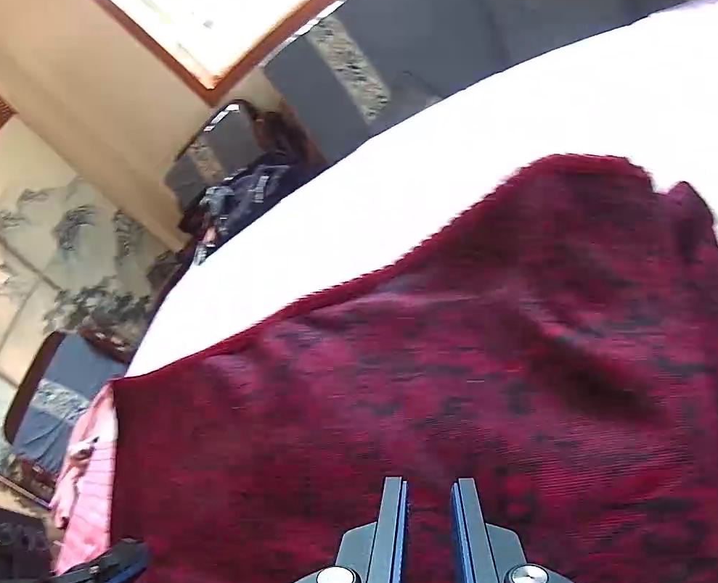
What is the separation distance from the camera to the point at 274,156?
51.51 inches

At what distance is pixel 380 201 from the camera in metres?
0.43

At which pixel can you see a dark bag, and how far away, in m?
[253, 190], 1.173 m

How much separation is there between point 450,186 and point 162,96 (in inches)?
68.95

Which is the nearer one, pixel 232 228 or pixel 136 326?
pixel 232 228

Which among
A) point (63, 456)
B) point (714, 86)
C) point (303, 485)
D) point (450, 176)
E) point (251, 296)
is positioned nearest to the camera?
point (303, 485)

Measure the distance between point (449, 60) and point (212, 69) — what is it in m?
1.03

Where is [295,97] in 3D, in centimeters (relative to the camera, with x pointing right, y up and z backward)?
(-22.6, 64.9, -138.7)

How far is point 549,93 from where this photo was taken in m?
0.37

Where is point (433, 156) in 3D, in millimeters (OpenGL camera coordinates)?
(68, 135, -425)

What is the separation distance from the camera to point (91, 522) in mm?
468

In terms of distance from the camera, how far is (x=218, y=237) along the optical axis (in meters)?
1.18

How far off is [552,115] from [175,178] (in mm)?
1752

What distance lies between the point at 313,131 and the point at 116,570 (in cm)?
141.5

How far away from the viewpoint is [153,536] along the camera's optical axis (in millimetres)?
212

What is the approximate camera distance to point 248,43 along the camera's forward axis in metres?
1.46

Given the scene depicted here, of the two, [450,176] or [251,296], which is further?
[251,296]

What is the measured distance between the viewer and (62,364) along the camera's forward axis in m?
1.41
